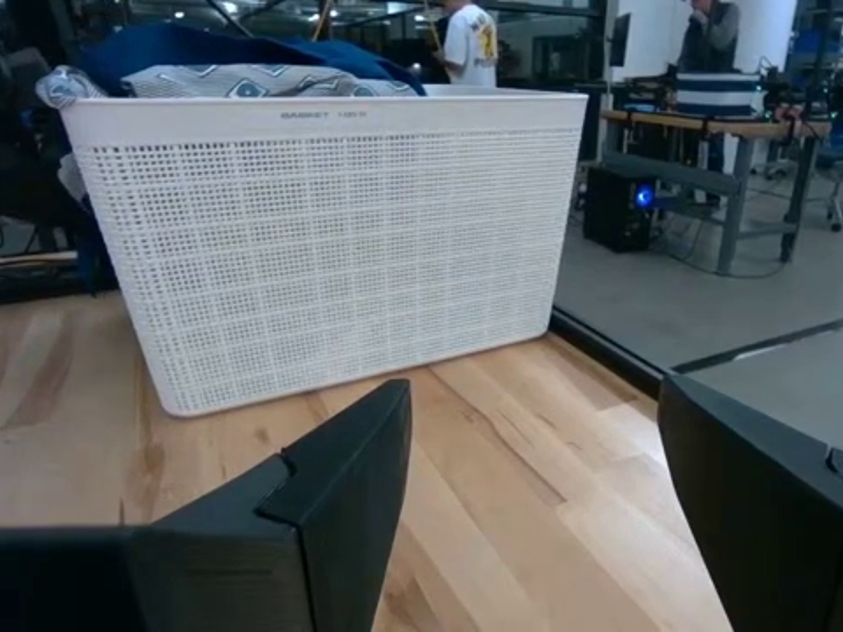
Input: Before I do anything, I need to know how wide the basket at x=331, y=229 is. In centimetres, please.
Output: ~33.1 centimetres.
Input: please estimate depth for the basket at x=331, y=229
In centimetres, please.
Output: ~39.5 centimetres.
